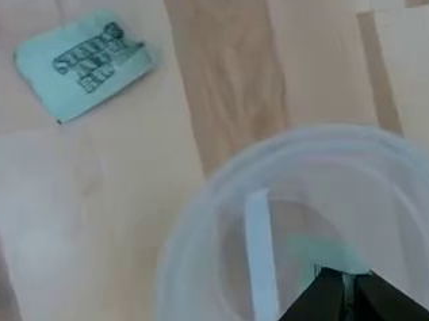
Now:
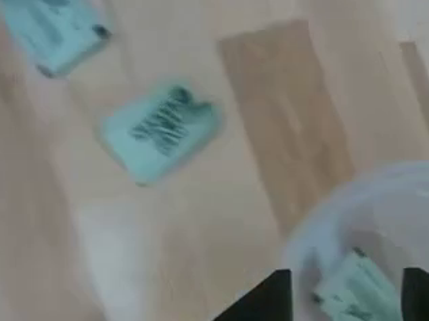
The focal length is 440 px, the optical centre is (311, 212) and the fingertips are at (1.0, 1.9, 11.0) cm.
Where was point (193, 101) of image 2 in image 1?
[127, 39]
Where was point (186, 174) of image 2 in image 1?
[111, 116]
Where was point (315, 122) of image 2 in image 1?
[258, 81]
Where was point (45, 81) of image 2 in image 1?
out of view
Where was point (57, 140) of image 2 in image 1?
out of view
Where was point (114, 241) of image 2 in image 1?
[22, 184]
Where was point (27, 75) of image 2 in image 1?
out of view
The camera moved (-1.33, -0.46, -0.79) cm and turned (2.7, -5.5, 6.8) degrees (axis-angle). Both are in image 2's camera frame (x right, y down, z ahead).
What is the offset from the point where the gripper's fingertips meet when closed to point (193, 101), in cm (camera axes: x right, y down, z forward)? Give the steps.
Same point in image 1: (127, 39)
Lens distortion: small
Without the rotation = (127, 39) rotated by (-2.7, 5.5, -6.8) degrees = (160, 87)
Parallax in x = 160 − 193 = -33 px
Pixels from centre = 160 − 311 = -151 px
Depth = (focal length × move right − pixels from centre × move ahead) / parallax = (440 × (-1.33) − (-151) × (-0.79)) / (-33) = (-585.2 − 119.29) / (-33) = -704.49 / (-33) = 21.3 cm
Right of the camera = (x − centre x) × depth / focal length = (193 − 311) × 21.3 / 440 = -5.7 cm
Down from the camera = (y − centre y) × depth / focal length = (101 − 212) × 21.3 / 440 = -5.4 cm
From the fingertips = (right, down, depth) − fingertips = (-5.7, -5.4, 21.3) − (1.0, 1.9, 11.0) = (-6.7, -7.3, 10.3) cm
Between the fingers? no
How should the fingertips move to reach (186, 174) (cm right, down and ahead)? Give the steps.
Same point in image 1: (111, 116)
Lens distortion: small
Without the rotation = (111, 116) rotated by (-2.7, 5.5, -6.8) degrees = (153, 161)
Parallax in x = 153 − 186 = -33 px
Pixels from centre = 153 − 311 = -158 px
Depth = (focal length × move right − pixels from centre × move ahead) / parallax = (440 × (-1.33) − (-158) × (-0.79)) / (-33) = (-585.2 − 124.82) / (-33) = -710.02 / (-33) = 21.5 cm
Right of the camera = (x − centre x) × depth / focal length = (186 − 311) × 21.5 / 440 = -6.1 cm
Down from the camera = (y − centre y) × depth / focal length = (174 − 212) × 21.5 / 440 = -1.9 cm
From the fingertips = (right, down, depth) − fingertips = (-6.1, -1.9, 21.5) − (1.0, 1.9, 11.0) = (-7.1, -3.8, 10.5) cm
Between the fingers? no
